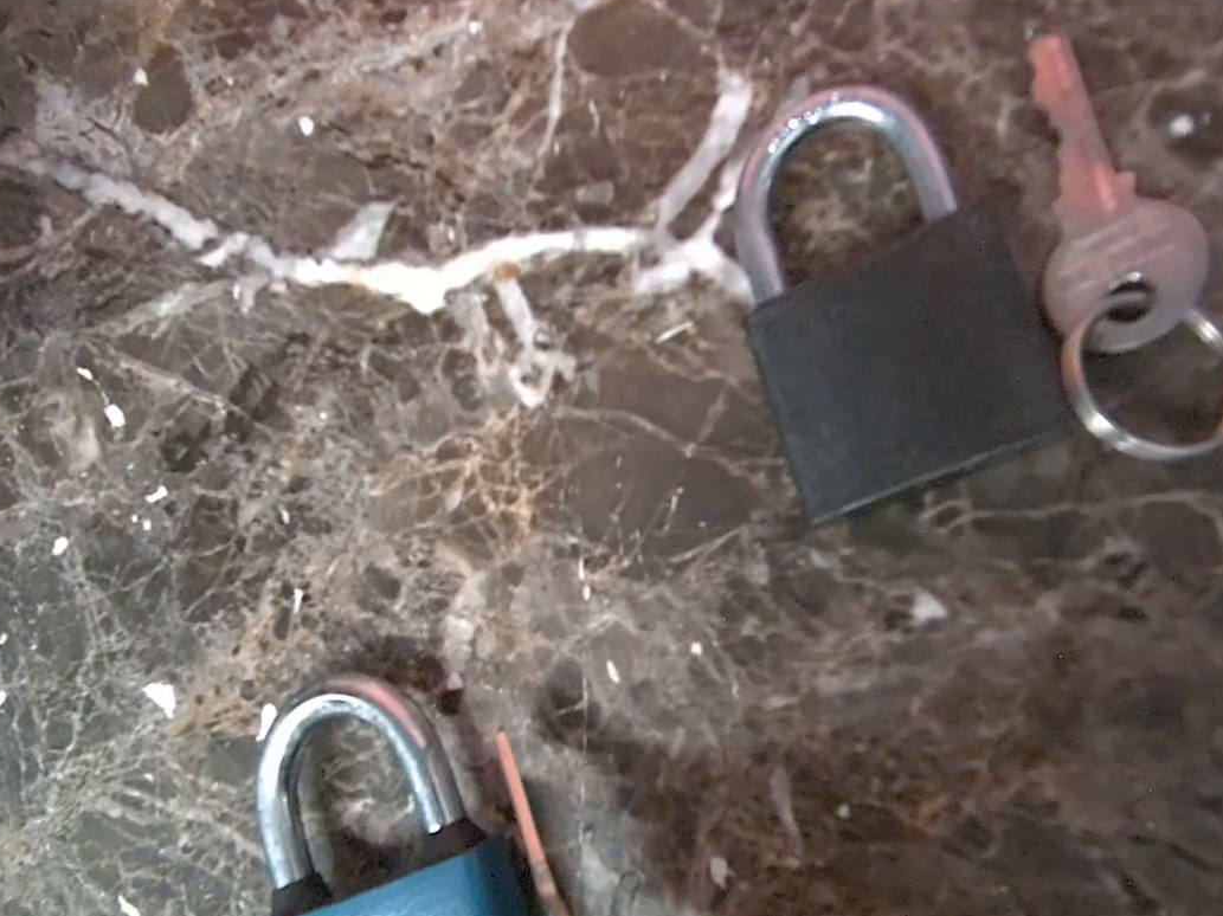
(1) Held up as a printed transparency and seen from its reverse side, which side of the black padlock located at (x=907, y=355) would the key located at (x=1127, y=262) be on, left or right?
Solution: left
(2) Pick the item nearer the photo's left edge: the black padlock located at (x=907, y=355) or the key located at (x=1127, y=262)?
Solution: the black padlock
